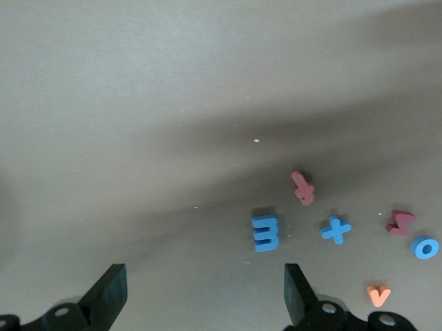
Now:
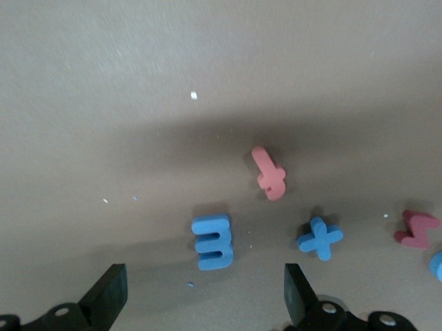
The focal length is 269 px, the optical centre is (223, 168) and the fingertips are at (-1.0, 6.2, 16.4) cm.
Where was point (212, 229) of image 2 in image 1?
[265, 224]
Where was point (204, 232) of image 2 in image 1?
[259, 226]
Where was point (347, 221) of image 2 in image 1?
[354, 218]
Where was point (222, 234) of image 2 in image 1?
[272, 228]
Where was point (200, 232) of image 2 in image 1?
[257, 226]
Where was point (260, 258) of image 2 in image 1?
[295, 243]
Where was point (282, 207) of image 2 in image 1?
[310, 209]
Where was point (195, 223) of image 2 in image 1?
[254, 221]
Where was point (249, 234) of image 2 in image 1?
[288, 227]
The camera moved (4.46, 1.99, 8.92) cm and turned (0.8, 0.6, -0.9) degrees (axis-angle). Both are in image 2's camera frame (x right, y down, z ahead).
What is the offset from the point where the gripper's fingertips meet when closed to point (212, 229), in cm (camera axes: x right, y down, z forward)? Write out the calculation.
Match in image 1: (265, 224)
Lens distortion: small
Corrected for the turn = (265, 224) rotated by (-0.8, -0.6, 0.9) degrees = (261, 228)
Shift in x = 261 - 212 = 49 px
Pixels from centre = 261 - 223 = 38 px
Depth = (focal length · move right - pixels from centre · move ahead) / shift = (269 · 4.46 - 38 · 8.92) / 49 = (1199.74 - 338.96) / 49 = 860.78 / 49 = 17.6 cm
Right of the camera = (x - centre x) · depth / focal length = (212 - 223) · 17.6 / 269 = -0.7 cm
Down from the camera = (y - centre y) · depth / focal length = (229 - 168) · 17.6 / 269 = 4.0 cm
Offset = (right, down, depth) - fingertips = (-0.7, 4.0, 17.6) - (-1.0, 6.2, 16.4) = (0.3, -2.2, 1.2) cm
Between the fingers? no
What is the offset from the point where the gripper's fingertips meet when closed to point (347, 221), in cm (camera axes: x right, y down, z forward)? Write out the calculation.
Match in image 1: (354, 218)
Lens distortion: small
Corrected for the turn = (354, 218) rotated by (-0.8, -0.6, 0.9) degrees = (350, 224)
Shift in x = 350 - 347 = 3 px, too small to triangulate
Estimated depth ≈ 18.1 cm
Right of the camera ≈ 8.5 cm
Down from the camera ≈ 3.6 cm
Offset = (right, down, depth) - fingertips = (8.5, 3.6, 18.1) - (-1.0, 6.2, 16.4) = (9.5, -2.6, 1.7) cm
Between the fingers? no
